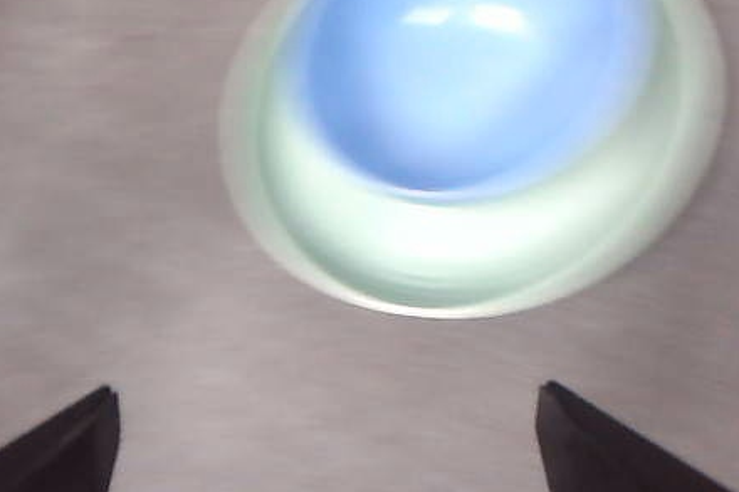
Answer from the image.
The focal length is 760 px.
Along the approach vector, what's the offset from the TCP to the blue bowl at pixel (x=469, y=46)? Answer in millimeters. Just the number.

263

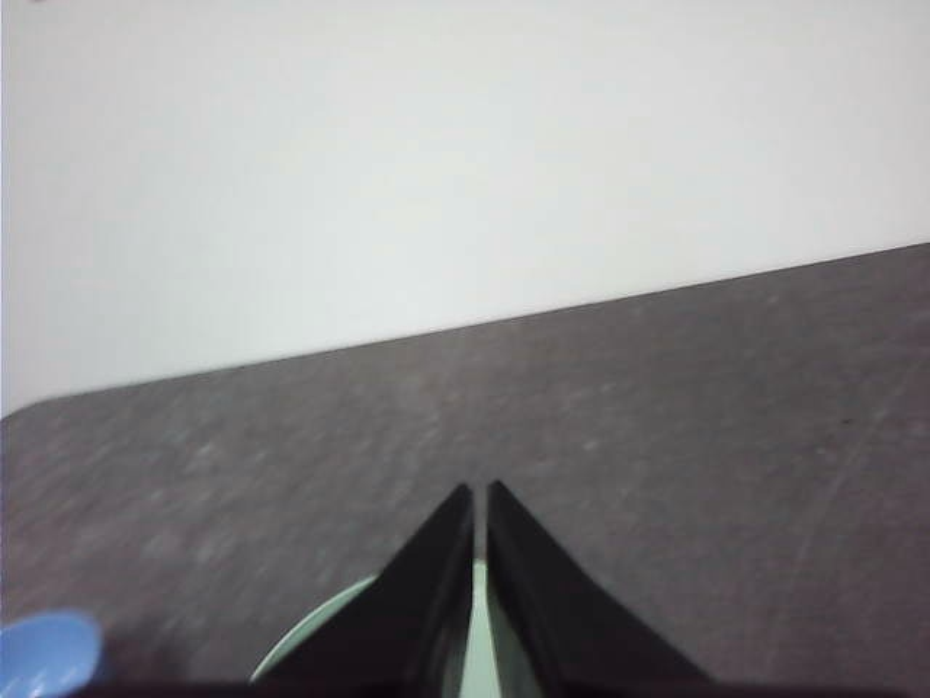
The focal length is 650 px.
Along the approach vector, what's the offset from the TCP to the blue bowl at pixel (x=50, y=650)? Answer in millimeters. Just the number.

218

